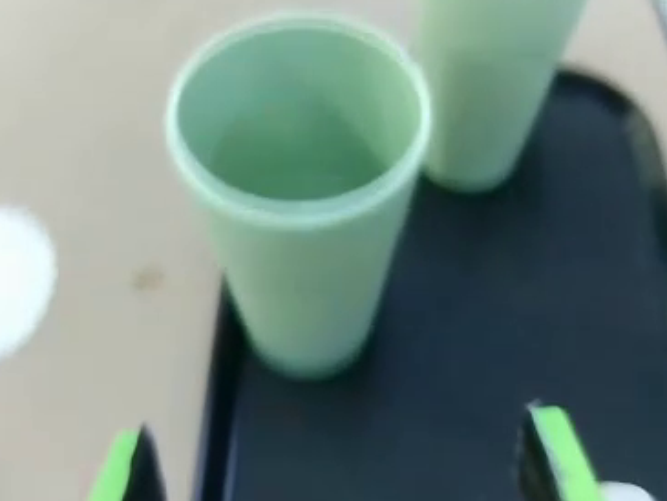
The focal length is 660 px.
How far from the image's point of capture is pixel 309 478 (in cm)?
31.0

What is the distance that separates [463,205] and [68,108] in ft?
0.876

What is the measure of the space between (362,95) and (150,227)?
0.585ft

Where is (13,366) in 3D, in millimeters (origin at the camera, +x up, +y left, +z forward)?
(-65, 174, 333)

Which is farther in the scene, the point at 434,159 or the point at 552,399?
the point at 434,159

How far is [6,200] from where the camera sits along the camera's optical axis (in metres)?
0.386

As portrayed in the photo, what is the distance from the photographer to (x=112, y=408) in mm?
325

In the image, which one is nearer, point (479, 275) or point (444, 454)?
point (444, 454)

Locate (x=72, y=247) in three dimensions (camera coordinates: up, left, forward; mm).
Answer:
(1, 152, 370)

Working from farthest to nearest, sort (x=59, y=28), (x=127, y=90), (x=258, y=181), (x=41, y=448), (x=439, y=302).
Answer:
(x=59, y=28), (x=127, y=90), (x=439, y=302), (x=41, y=448), (x=258, y=181)

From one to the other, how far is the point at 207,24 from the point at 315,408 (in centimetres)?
28.8

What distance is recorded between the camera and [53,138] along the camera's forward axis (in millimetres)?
410

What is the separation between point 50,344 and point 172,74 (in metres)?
0.203

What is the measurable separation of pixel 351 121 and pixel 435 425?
0.515 ft

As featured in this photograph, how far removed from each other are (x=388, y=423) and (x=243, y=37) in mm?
197

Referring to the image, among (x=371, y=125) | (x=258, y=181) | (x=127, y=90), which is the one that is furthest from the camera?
(x=127, y=90)

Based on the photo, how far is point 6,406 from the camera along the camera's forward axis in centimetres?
32.2

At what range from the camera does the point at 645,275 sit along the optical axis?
365mm

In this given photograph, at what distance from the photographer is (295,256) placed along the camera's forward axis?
0.212 metres

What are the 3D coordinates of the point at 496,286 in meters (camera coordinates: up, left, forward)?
(-0.020, -0.090, 0.362)

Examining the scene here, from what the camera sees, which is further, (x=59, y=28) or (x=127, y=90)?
(x=59, y=28)

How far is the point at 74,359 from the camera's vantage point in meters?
0.337

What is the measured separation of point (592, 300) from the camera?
358mm
